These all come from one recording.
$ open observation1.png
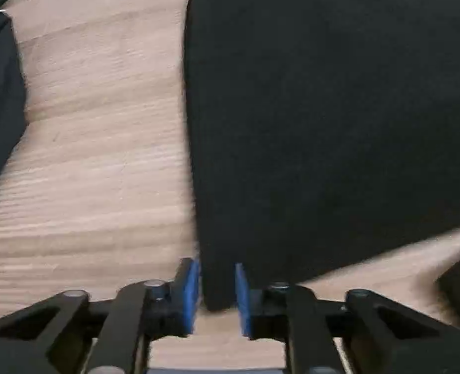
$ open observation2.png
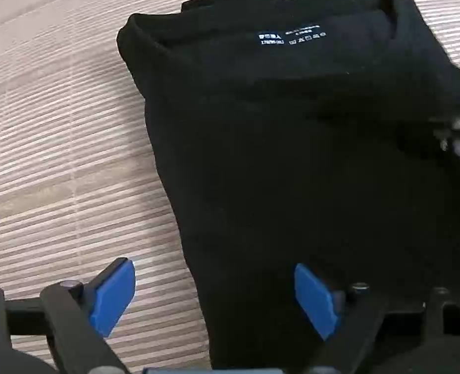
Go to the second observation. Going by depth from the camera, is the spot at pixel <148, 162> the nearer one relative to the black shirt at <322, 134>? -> no
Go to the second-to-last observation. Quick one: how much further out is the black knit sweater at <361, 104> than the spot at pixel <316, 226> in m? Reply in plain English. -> About 0.032 meters.
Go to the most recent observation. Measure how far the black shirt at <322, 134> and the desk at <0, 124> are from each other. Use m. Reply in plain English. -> They're about 0.244 meters apart.
